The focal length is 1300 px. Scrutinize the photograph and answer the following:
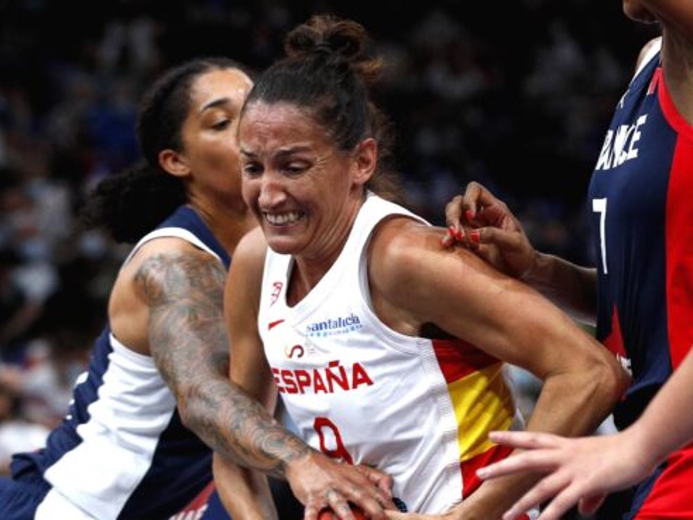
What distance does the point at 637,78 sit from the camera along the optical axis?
3.24 meters

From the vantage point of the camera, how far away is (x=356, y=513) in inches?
127

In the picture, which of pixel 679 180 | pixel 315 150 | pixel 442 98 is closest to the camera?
pixel 679 180

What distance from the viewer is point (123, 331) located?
4.41m

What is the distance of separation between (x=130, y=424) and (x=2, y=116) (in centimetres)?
1138

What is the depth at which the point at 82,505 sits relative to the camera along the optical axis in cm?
443

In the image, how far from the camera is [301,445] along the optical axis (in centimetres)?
343

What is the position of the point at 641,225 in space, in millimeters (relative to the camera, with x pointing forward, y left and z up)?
(2935, -670, 79)

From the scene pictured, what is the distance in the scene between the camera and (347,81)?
352 cm

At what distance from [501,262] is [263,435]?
2.63 feet

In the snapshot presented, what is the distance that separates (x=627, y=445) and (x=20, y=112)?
45.6 feet

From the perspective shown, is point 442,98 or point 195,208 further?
point 442,98

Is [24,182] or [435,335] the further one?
[24,182]

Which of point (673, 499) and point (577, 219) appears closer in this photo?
point (673, 499)

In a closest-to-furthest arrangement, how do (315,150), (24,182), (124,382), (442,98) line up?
(315,150) < (124,382) < (24,182) < (442,98)

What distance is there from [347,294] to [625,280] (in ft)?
2.33

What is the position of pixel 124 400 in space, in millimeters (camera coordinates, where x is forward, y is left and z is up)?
(4446, 759, -481)

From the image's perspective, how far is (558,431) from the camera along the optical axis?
306cm

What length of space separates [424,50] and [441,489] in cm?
1570

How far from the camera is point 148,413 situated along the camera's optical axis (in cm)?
443

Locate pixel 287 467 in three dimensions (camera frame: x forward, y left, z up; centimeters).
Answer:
(339, 16, -54)

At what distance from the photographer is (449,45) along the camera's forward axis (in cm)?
1863

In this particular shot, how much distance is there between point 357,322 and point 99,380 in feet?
5.29
